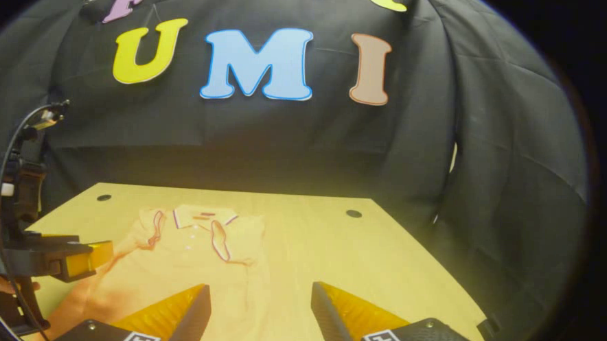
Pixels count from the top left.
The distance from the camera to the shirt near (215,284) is 30.7 cm.
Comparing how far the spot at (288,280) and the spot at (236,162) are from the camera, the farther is the spot at (236,162).
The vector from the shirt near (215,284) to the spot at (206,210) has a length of 29.3 cm.
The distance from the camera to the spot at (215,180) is 71.1 cm.
